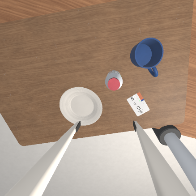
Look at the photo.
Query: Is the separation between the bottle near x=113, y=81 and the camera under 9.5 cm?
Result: No.
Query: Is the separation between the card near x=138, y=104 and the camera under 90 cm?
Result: Yes.
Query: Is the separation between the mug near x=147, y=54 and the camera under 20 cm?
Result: No.
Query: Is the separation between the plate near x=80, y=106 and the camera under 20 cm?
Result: No.
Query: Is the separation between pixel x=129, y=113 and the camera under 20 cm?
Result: No.
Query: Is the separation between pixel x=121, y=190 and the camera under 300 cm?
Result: Yes.
